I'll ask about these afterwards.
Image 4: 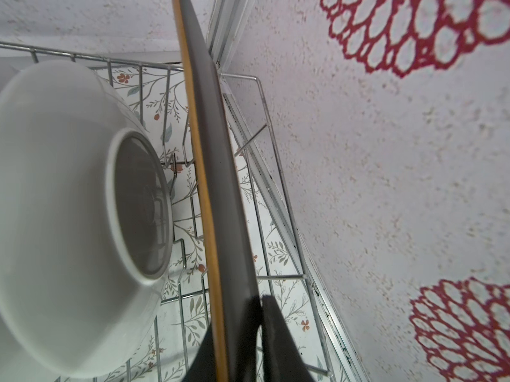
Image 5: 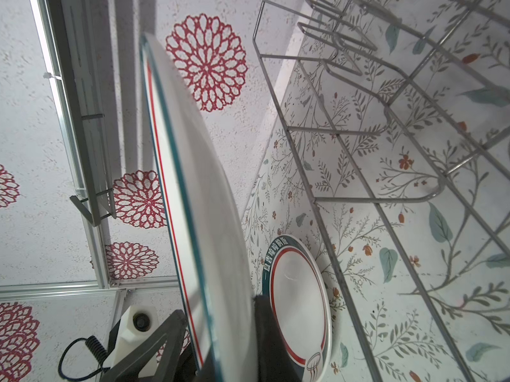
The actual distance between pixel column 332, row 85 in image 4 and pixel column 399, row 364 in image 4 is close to 38 cm.
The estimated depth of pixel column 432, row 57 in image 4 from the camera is 19 cm.
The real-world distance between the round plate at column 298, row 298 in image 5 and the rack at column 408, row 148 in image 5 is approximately 26 cm.
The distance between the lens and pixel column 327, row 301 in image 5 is 27 cm.
